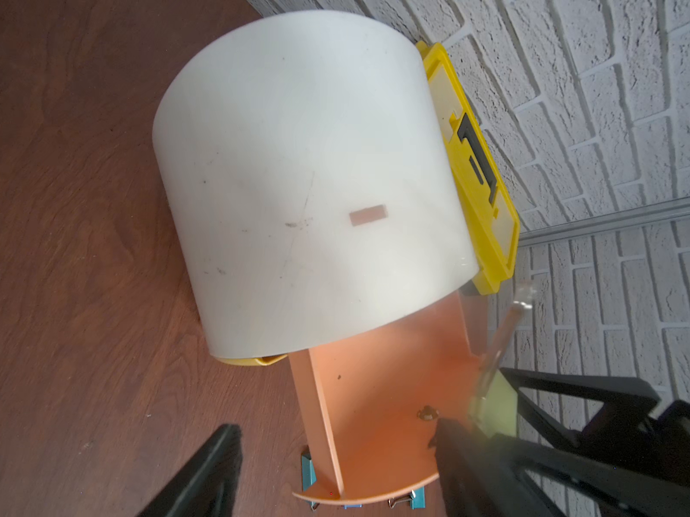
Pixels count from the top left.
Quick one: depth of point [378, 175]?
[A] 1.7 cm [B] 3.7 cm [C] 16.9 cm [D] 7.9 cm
[C] 16.9 cm
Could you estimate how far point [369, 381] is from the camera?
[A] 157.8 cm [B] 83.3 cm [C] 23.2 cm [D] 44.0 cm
[C] 23.2 cm
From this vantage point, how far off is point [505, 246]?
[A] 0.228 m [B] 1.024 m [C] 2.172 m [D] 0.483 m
[D] 0.483 m
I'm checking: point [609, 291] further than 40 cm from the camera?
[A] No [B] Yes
[B] Yes
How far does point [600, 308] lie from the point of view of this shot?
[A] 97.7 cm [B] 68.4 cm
[B] 68.4 cm
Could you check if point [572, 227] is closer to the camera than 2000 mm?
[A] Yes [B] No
[A] Yes
